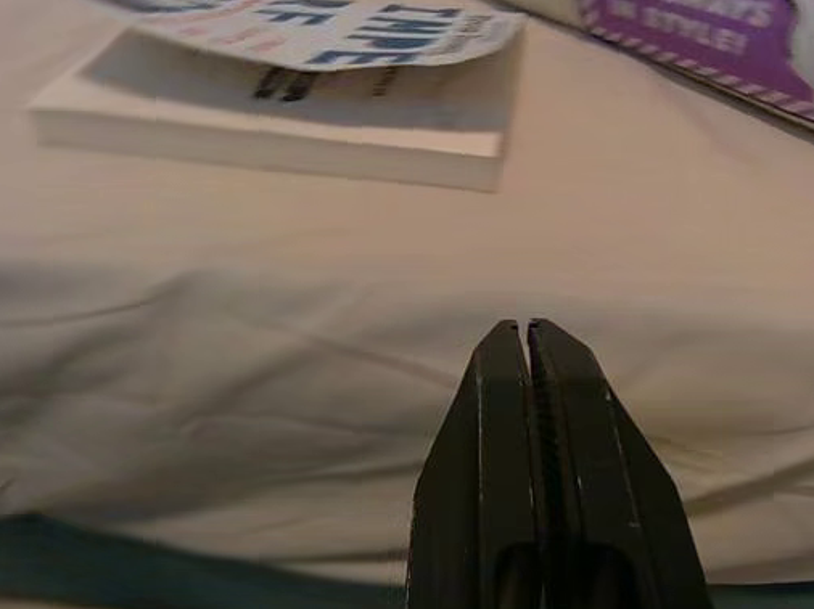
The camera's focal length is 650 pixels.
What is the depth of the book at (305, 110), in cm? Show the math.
Physical span: about 19.2 cm
Edges: (29, 106), (510, 114)
Span in the image = sqrt((510 - 29)^2 + (114 - 106)^2) = 481 px
Depth = focal length * physical span / span in the image = 650 * 19.2 / 481 = 25.9 cm
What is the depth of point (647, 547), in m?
0.066
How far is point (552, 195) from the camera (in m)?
0.235
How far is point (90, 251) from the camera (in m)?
0.226
